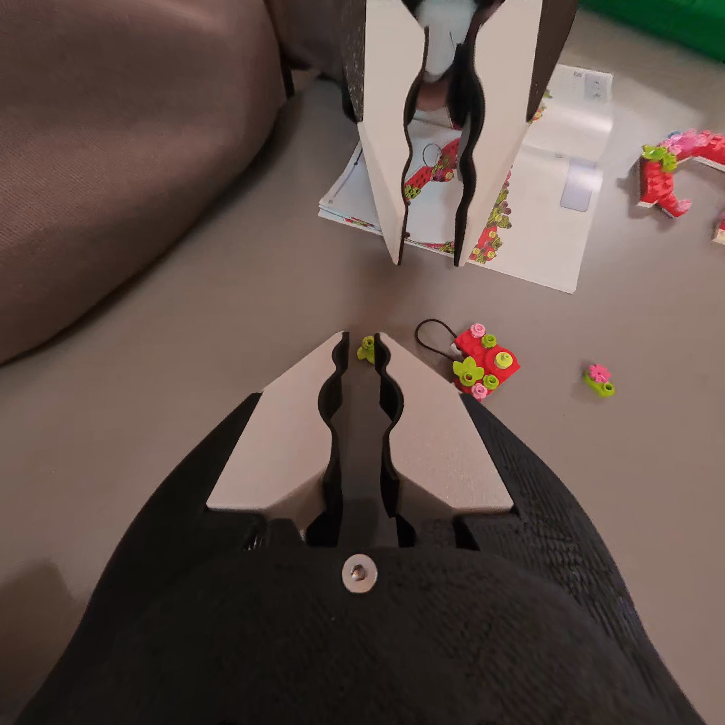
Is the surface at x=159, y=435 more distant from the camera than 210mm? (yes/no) No.
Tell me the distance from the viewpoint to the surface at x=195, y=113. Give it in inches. Approximately 6.3in.
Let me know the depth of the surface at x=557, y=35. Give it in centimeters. Approximately 12.2cm.
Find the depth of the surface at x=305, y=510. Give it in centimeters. Approximately 7.0cm.
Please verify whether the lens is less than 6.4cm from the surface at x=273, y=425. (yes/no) No.
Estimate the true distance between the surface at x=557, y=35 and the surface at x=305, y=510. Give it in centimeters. Approximately 19.5cm.
